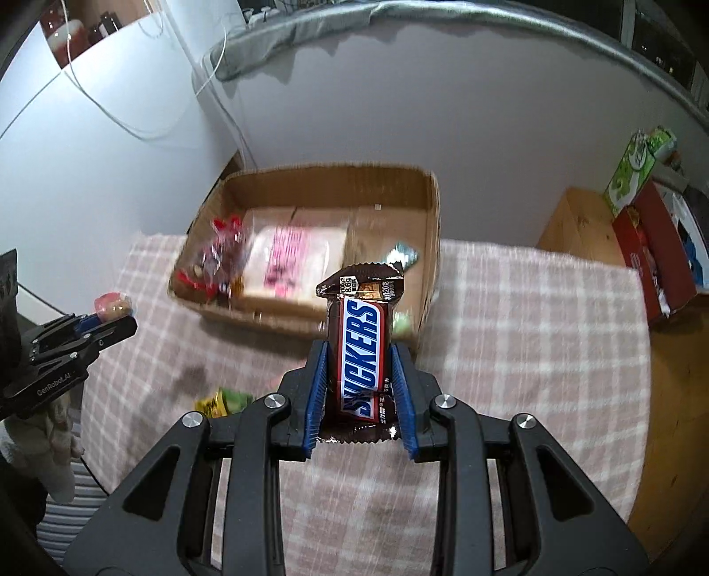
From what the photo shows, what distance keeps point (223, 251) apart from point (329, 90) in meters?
0.490

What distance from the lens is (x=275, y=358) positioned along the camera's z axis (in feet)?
0.820

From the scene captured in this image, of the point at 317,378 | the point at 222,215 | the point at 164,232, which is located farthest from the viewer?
the point at 164,232

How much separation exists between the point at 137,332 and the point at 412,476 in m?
0.395

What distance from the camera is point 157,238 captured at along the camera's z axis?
0.379 meters

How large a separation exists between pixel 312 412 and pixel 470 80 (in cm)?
62.5

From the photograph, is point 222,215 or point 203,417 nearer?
point 203,417

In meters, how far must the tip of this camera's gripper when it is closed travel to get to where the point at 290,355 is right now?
0.141

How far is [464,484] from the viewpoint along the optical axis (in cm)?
4.4

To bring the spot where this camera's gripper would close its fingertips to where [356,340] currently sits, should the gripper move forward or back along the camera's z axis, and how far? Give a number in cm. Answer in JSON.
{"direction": "back", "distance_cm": 2.1}

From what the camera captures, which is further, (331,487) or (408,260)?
(408,260)

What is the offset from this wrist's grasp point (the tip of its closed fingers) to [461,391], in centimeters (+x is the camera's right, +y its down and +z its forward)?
(8.8, 5.8, 7.6)

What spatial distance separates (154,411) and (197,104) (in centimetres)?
68.0

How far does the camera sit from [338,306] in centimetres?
11.4

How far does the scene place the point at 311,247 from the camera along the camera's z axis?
0.245 m

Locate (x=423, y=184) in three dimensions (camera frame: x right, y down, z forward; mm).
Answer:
(68, -97, 258)

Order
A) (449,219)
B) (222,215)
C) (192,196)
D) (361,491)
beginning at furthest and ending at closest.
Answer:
(449,219), (192,196), (222,215), (361,491)

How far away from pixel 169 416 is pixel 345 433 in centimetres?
26.9

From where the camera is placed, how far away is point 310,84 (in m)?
0.504

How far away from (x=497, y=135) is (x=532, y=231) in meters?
0.406

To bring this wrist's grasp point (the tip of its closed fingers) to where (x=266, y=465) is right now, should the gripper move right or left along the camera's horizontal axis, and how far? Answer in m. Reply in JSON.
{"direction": "left", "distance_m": 0.022}

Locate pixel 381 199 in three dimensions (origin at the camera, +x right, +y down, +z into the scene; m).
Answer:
(0.028, -0.088, 0.290)

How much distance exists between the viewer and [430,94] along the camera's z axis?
0.477 m

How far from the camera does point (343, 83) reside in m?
0.493

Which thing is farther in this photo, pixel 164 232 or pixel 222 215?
pixel 164 232

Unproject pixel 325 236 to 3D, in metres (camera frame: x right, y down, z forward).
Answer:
(-0.028, -0.040, 0.248)

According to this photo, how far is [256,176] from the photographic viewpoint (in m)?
0.295
